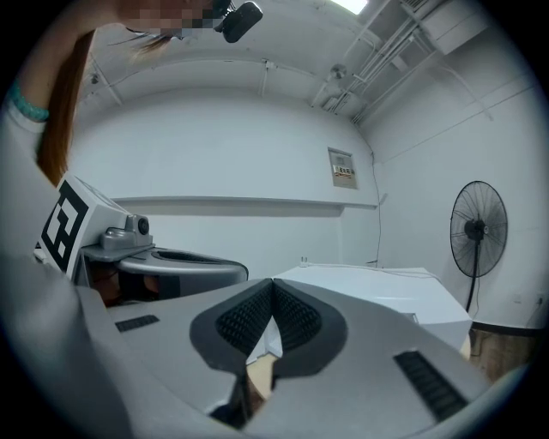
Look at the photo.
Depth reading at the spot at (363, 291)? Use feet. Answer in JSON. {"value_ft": 0.7}
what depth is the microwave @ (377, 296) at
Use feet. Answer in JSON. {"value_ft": 0.6}
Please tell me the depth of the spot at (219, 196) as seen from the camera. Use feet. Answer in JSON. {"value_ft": 3.6}
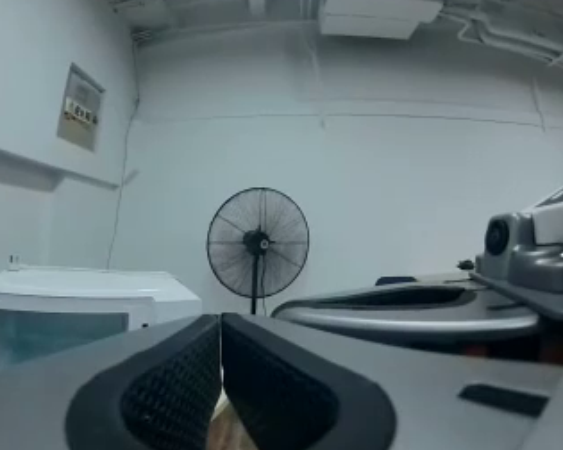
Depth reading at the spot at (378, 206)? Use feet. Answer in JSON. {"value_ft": 7.2}
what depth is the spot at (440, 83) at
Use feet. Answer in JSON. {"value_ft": 7.3}
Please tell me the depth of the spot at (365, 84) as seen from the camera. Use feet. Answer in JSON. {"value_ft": 7.2}
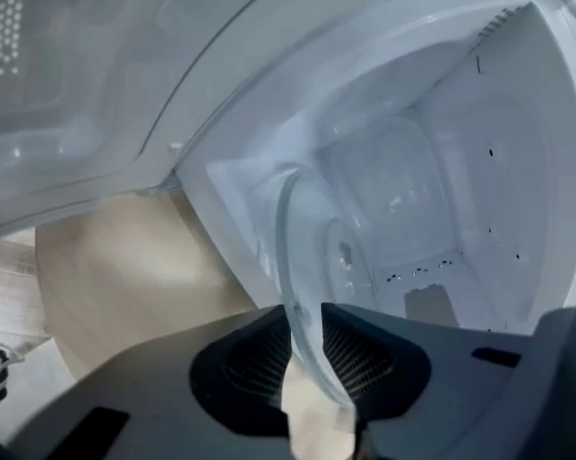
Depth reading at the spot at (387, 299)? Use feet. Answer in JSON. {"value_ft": 0.9}
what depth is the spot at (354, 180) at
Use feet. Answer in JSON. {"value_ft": 0.9}
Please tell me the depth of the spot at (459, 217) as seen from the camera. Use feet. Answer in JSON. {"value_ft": 0.7}
